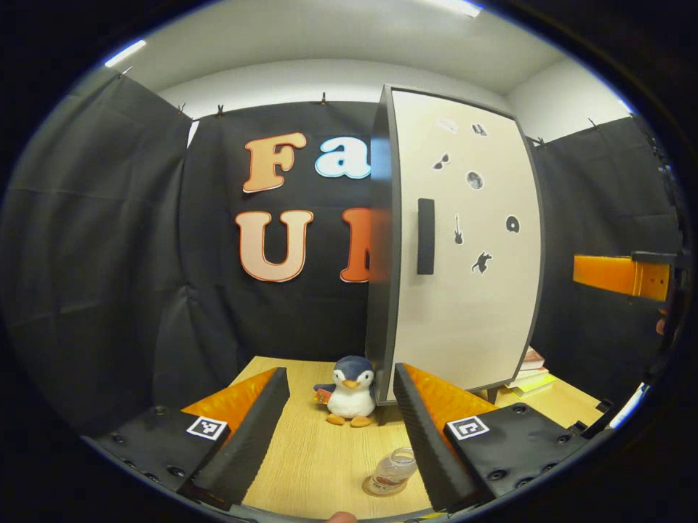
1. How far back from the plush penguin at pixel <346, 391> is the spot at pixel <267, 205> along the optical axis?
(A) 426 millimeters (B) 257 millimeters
(A)
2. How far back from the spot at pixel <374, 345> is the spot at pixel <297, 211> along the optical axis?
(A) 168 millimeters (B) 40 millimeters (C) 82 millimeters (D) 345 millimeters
(D)
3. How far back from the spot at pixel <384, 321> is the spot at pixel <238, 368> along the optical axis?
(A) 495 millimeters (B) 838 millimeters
(A)
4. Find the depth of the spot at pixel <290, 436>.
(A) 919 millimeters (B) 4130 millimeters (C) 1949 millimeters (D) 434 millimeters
(D)
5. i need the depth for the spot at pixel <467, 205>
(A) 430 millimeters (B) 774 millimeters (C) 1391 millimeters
(A)
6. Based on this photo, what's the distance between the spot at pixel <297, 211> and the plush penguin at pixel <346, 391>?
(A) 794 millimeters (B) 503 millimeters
(A)
